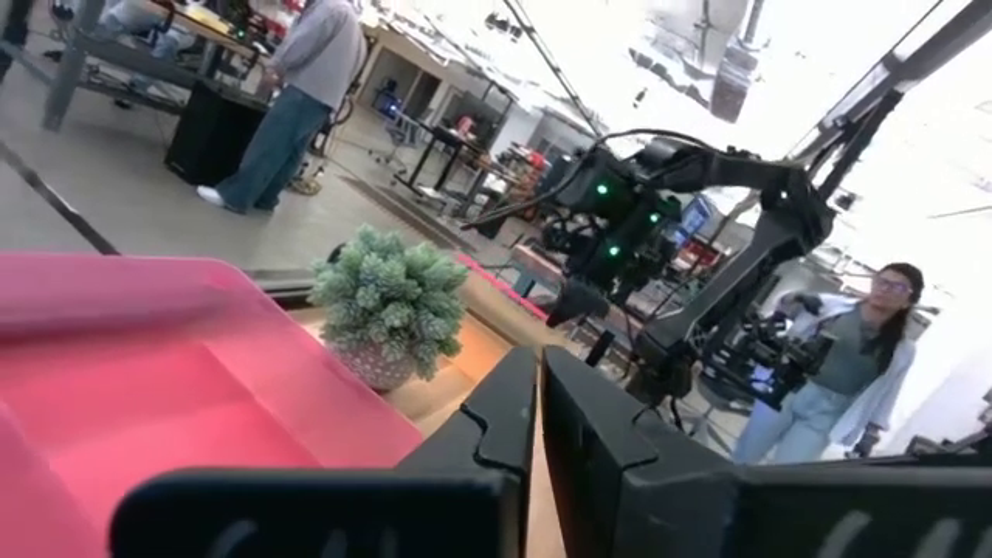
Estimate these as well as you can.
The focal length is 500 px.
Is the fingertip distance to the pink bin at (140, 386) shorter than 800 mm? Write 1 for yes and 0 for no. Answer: 1
